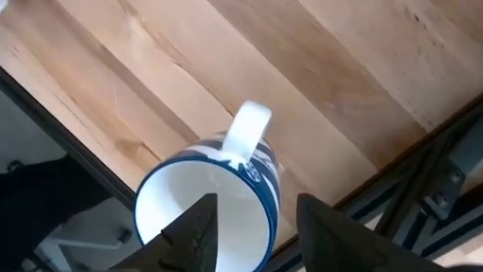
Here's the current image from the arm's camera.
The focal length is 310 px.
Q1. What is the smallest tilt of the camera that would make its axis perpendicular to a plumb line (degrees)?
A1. 70

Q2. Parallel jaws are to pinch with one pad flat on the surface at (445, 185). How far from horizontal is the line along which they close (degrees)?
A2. 53

